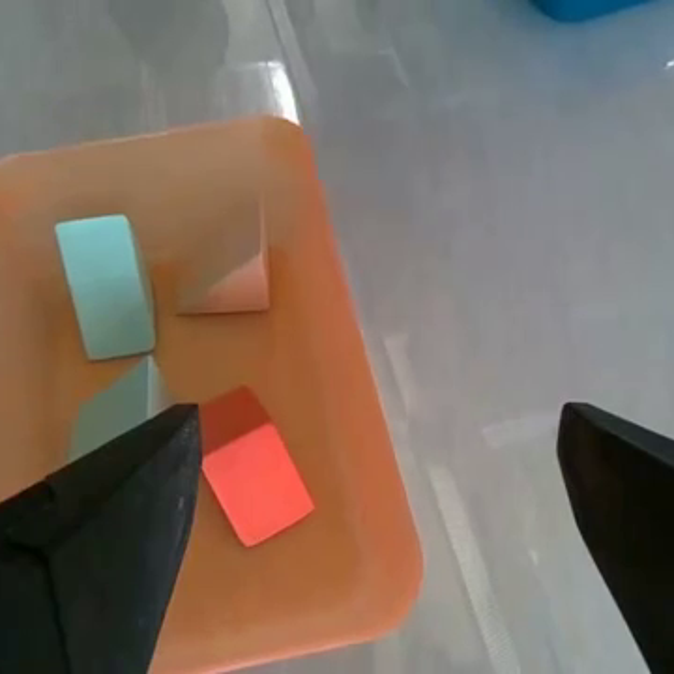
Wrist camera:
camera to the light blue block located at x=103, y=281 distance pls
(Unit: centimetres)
24.6 centimetres.
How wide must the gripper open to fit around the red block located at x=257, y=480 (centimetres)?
3.0 centimetres.
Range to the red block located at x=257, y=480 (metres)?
0.214 metres.
